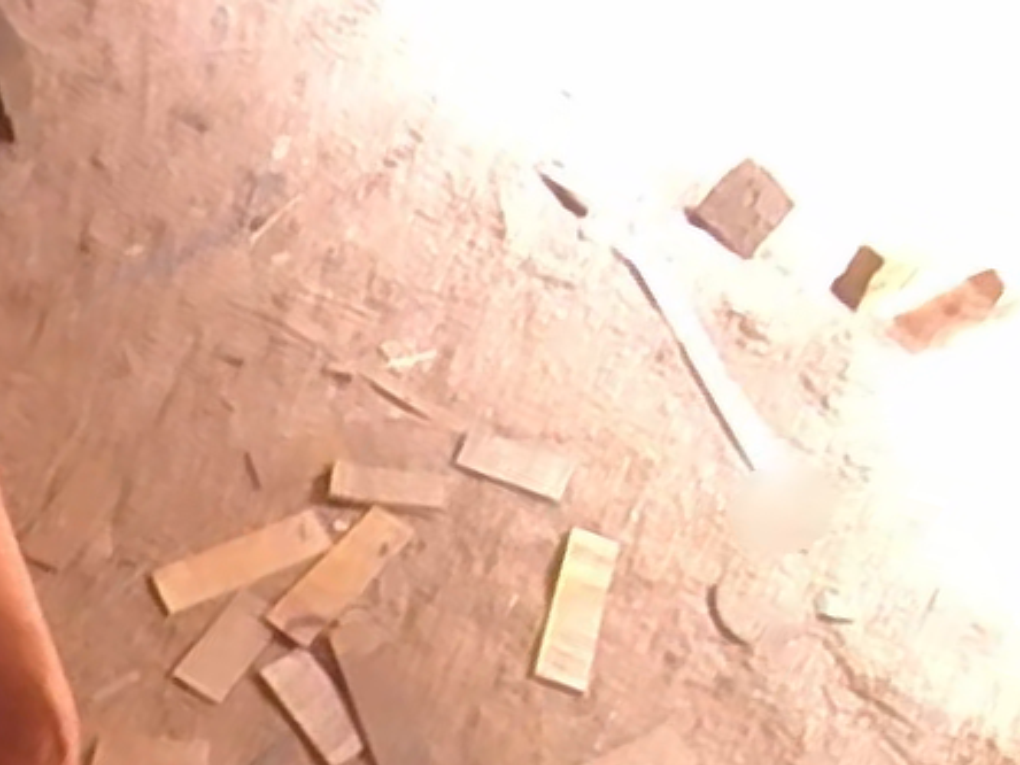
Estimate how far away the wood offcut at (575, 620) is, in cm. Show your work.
Edge pixels: (595, 533), (558, 686)
True size ~ 16.3 cm
Size in the image = sqrt((595 - 558)**2 + (686 - 533)**2) = 157 px
Focal length ~ 1370 px
Distance = focal length * true size / size in the image = 1370 * 16.3 / 157 = 142.2 cm
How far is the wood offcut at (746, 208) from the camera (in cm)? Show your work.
Edge pixels: (771, 173), (714, 238)
True size ~ 10.9 cm
Size in the image = sqrt((771 - 714)**2 + (238 - 173)**2) = 86 px
Distance = focal length * true size / size in the image = 1370 * 10.9 / 86 = 173.6 cm
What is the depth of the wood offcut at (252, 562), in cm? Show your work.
Edge pixels: (156, 595), (326, 528)
True size ~ 19.7 cm
Size in the image = sqrt((326 - 156)**2 + (595 - 528)**2) = 183 px
Distance = focal length * true size / size in the image = 1370 * 19.7 / 183 = 147.5 cm
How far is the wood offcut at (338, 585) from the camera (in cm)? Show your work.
Edge pixels: (399, 517), (282, 635)
True size ~ 17.7 cm
Size in the image = sqrt((399 - 282)**2 + (635 - 517)**2) = 166 px
Distance = focal length * true size / size in the image = 1370 * 17.7 / 166 = 146.1 cm
